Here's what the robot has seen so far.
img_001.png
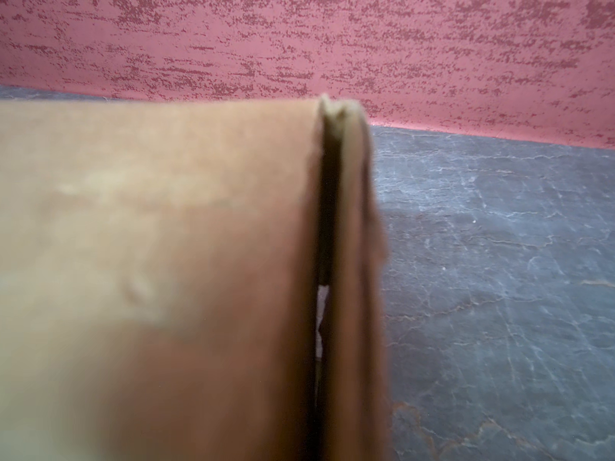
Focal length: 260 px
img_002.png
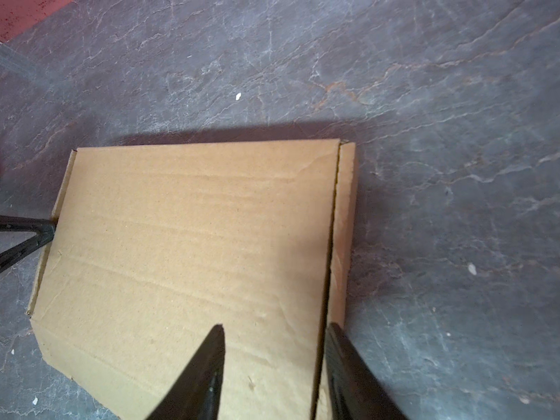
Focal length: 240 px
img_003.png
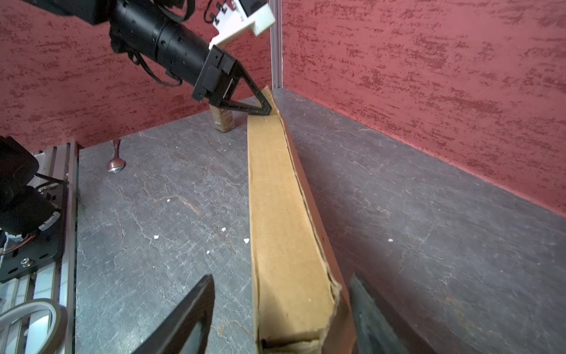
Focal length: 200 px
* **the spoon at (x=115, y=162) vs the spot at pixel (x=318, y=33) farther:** The spot at pixel (x=318, y=33).
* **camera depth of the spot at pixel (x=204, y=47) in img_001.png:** 14.0 in.
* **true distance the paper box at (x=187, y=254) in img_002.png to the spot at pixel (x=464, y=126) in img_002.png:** 8.2 in.
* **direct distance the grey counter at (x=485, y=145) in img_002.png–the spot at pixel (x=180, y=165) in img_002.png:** 8.4 in.
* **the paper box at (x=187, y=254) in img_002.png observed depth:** 6.4 in.
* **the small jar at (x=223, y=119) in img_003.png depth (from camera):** 22.4 in.
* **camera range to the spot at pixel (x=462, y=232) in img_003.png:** 13.4 in.
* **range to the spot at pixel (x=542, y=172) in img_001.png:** 10.5 in.
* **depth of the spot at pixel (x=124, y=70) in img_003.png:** 22.7 in.
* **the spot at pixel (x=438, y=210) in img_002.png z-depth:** 6.4 in.
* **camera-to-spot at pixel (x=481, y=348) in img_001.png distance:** 6.6 in.
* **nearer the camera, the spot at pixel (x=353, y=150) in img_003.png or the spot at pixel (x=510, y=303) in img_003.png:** The spot at pixel (x=510, y=303) in img_003.png.
